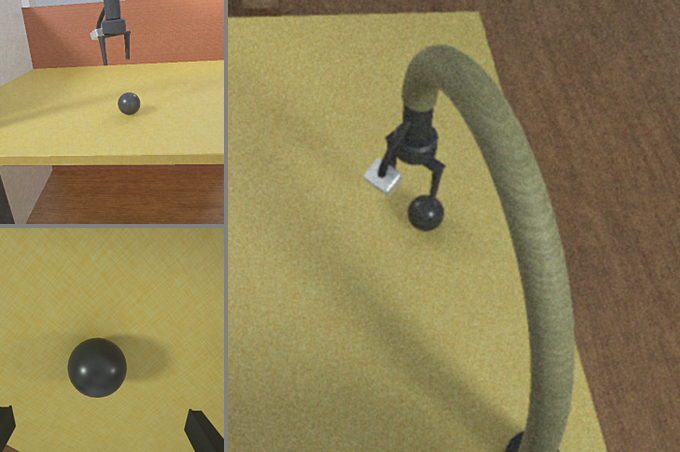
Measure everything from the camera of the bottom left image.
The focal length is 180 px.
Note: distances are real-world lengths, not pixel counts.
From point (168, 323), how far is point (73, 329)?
13.0 centimetres

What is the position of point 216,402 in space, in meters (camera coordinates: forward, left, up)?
(0.319, -0.174, -0.105)

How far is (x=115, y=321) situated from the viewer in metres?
0.247

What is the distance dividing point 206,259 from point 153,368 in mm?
159

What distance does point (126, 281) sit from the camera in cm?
23.0

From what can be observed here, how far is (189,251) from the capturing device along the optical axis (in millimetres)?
224

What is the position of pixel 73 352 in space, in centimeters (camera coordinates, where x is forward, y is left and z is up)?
(21.4, 4.6, -1.4)

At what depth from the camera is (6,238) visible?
19.7 centimetres

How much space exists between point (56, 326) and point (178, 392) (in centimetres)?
21.8

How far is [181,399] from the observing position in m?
0.309

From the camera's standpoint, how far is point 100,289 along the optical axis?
9.03 inches

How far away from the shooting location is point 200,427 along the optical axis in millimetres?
82

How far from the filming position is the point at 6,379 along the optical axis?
0.262 meters

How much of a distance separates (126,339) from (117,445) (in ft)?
0.685

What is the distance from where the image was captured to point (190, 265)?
23.1cm

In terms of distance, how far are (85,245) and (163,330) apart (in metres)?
0.149

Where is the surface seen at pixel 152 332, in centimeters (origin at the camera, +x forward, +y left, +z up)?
(25.9, -5.7, 1.0)
